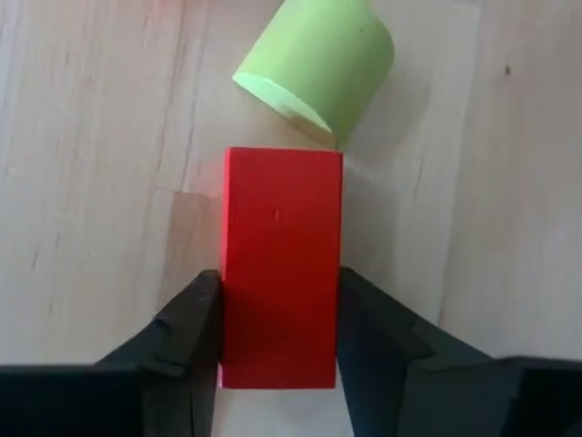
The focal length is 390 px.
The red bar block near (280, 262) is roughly 2.8 centimetres across.
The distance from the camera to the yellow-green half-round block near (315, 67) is 9.6 centimetres.
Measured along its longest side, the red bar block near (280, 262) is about 5.6 centimetres.
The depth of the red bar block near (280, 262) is 9.2 centimetres.
